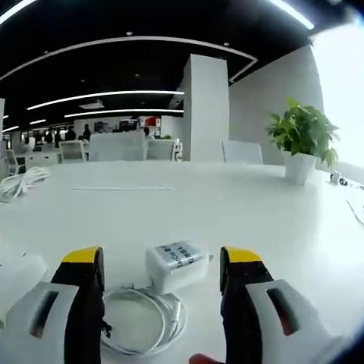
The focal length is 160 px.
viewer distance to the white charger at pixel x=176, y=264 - 11.4 centimeters
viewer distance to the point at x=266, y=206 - 33.0 centimeters
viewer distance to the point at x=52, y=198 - 29.6 centimeters
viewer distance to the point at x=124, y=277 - 13.1 centimeters
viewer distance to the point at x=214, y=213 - 29.2 centimeters
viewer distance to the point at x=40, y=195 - 29.8 centimeters
